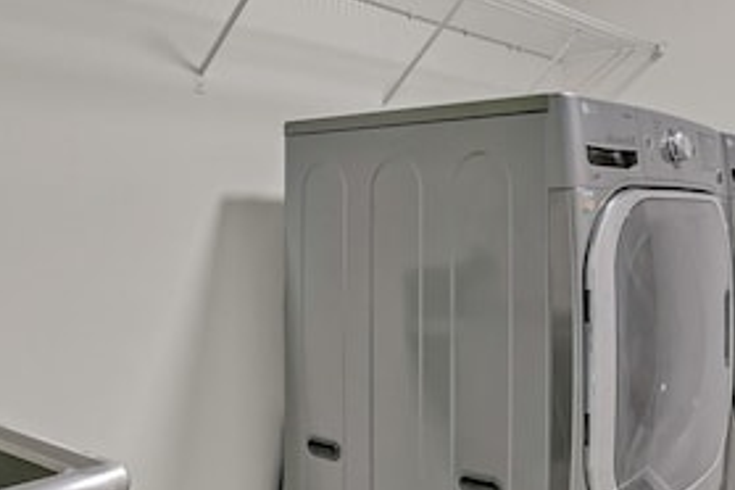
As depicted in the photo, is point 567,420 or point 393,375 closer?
point 567,420

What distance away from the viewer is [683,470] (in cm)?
179

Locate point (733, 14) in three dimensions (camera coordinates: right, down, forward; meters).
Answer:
(1.40, -0.88, 2.91)

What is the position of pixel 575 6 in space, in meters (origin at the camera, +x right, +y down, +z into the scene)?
(0.90, -1.03, 3.36)

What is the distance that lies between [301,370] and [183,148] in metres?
0.61

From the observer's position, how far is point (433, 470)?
1.70 meters

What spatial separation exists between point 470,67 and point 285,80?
3.14 ft

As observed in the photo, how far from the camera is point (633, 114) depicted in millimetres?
1634

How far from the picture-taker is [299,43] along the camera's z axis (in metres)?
2.26

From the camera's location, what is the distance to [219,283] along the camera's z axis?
208 centimetres

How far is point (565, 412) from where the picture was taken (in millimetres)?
1479

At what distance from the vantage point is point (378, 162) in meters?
1.79

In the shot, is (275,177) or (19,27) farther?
(275,177)

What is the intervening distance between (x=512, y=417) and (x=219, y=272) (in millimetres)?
876

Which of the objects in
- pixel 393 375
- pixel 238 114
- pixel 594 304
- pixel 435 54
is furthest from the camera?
pixel 435 54

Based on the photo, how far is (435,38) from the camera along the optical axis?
8.38 feet

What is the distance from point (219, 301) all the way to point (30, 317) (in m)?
0.48

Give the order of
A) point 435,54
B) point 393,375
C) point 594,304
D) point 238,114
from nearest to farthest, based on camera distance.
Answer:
point 594,304, point 393,375, point 238,114, point 435,54

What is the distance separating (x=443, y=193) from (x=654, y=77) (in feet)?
6.12

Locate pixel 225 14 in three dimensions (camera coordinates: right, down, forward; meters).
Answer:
(-0.35, -0.59, 2.07)

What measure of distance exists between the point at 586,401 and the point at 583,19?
1.58m

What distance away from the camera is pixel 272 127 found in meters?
2.20
